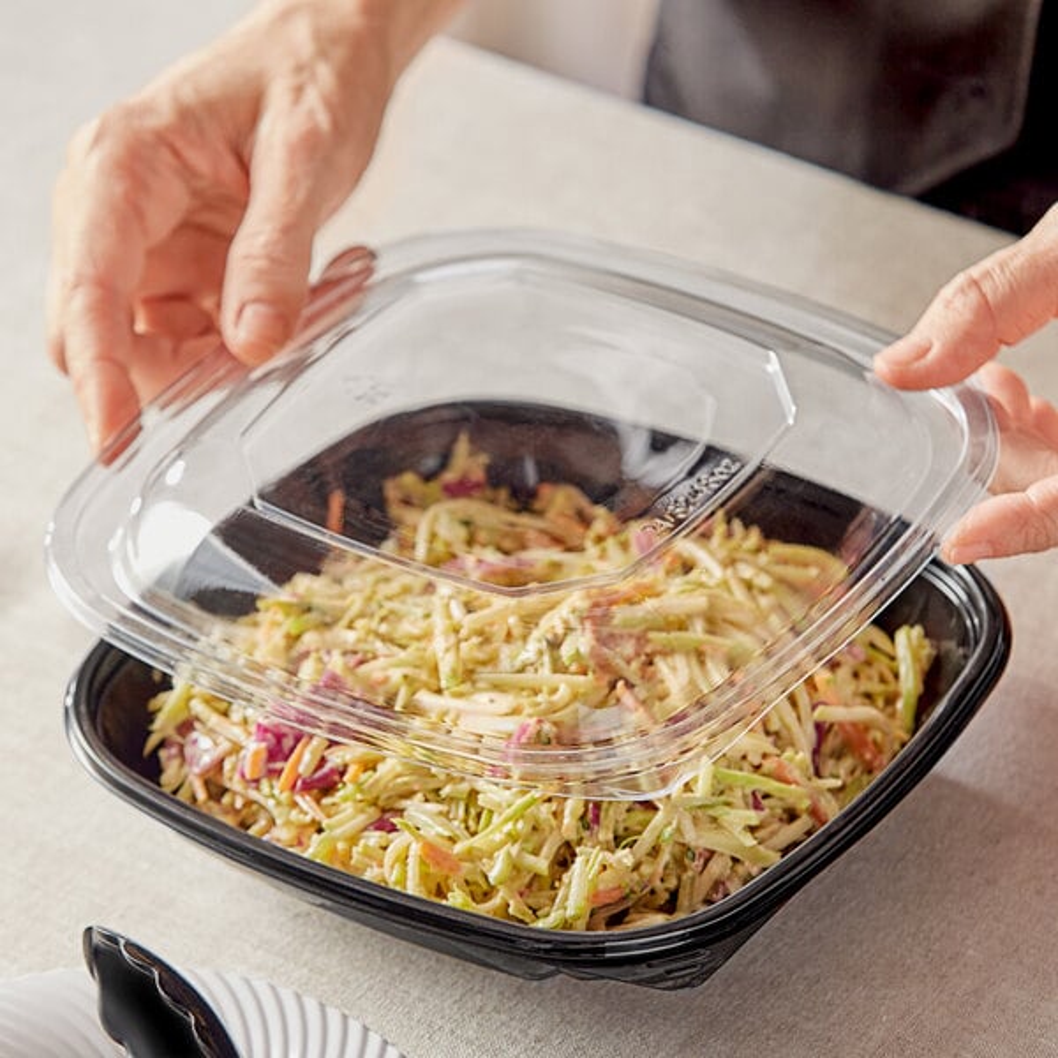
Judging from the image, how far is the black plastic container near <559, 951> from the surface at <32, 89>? 21.8 inches.
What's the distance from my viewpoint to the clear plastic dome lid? 30.1 inches.
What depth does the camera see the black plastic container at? 24.7 inches.
